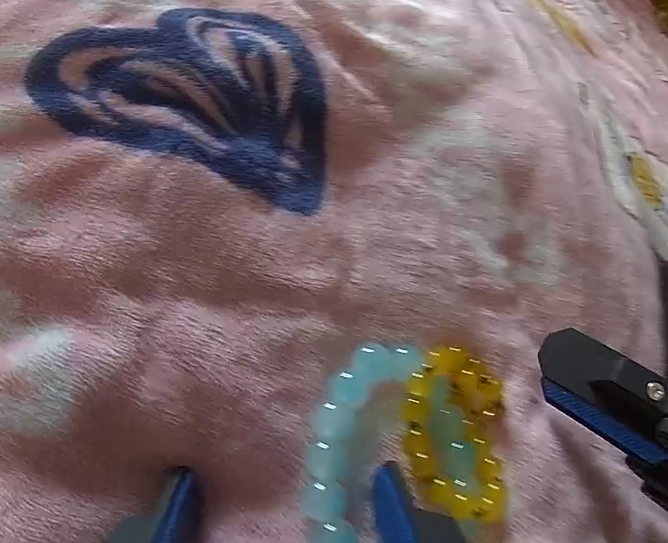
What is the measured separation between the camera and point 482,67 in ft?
0.801

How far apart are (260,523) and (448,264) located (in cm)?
11.0

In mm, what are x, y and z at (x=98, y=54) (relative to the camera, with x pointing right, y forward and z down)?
(-88, 151, -92)

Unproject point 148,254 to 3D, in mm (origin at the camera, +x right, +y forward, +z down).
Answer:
(-51, 122, -6)

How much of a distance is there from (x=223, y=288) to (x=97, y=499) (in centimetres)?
6.6

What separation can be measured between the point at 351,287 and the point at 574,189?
0.467ft

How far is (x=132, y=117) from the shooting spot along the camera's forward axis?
143mm

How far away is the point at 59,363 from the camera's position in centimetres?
9.7

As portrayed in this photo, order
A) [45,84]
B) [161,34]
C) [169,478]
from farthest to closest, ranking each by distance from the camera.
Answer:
1. [161,34]
2. [45,84]
3. [169,478]

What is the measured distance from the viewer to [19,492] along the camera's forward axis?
7.7 cm

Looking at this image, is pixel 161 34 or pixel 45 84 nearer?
pixel 45 84

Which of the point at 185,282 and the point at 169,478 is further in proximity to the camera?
the point at 185,282

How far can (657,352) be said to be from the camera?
0.600ft

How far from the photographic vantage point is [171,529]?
0.078 meters

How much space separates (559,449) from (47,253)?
179 millimetres

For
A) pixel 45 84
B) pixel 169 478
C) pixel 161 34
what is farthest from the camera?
pixel 161 34

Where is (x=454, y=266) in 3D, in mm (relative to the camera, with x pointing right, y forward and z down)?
(44, 166, -3)

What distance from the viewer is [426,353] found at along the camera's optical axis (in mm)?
142

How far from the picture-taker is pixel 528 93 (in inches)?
9.72

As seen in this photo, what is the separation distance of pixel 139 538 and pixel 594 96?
1.429 ft

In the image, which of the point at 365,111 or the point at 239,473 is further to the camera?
the point at 365,111

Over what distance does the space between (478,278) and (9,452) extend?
160 mm

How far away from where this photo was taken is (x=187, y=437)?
103 mm
